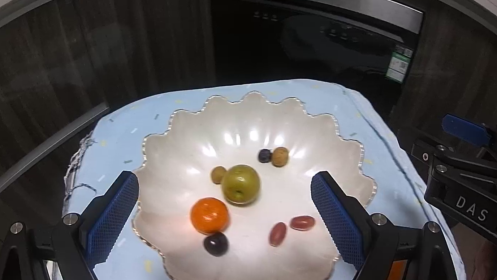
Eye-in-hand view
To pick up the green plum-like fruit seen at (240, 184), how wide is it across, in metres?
Looks like 0.046m.
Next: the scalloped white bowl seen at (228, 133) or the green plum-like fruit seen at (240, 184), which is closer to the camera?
Pretty sure it's the green plum-like fruit.
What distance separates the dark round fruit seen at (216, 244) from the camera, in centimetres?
20.4cm.
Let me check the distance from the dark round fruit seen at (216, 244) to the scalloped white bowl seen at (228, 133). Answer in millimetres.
About 171mm, straight-line.
